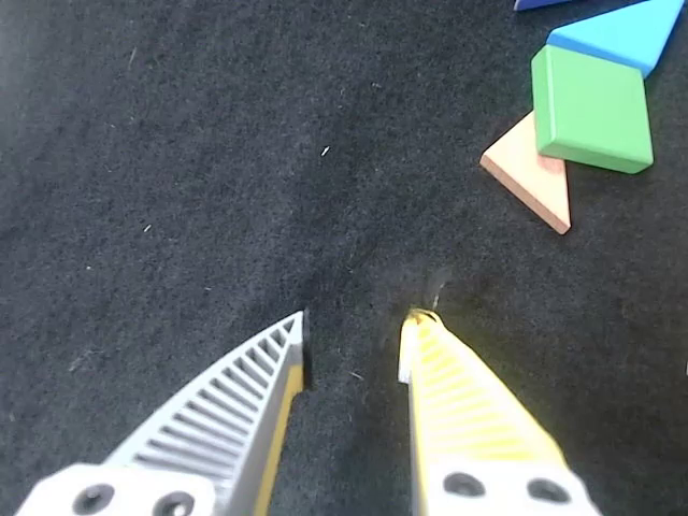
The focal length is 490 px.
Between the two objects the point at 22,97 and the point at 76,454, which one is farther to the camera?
the point at 22,97

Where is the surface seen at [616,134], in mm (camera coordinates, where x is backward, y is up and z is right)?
(-143, 34, 83)

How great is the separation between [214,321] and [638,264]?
0.13m

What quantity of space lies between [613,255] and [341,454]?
9.9cm

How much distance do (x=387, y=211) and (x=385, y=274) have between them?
0.068 ft

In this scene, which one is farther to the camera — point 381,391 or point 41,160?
point 41,160

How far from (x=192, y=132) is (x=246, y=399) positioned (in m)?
0.11

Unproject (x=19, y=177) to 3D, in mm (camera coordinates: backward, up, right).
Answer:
(-178, 27, -113)

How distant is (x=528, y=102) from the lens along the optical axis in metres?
0.16

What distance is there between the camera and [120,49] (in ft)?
0.61

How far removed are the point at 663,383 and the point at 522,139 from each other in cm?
8.0

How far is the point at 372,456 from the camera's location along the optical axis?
14.1 centimetres

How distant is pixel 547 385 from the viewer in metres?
0.14

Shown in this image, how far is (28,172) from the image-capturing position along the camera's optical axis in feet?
0.58

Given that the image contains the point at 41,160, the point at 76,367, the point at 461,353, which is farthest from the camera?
the point at 41,160

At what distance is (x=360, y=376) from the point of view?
0.480 feet

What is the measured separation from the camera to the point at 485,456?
88mm

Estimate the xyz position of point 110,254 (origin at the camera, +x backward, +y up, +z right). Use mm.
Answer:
(-166, -1, -75)

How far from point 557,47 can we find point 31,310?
19.3 cm

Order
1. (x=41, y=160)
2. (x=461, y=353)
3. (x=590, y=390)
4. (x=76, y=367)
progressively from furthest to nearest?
(x=41, y=160) > (x=76, y=367) > (x=590, y=390) > (x=461, y=353)

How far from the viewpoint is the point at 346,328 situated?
0.15 m

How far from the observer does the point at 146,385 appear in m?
0.15
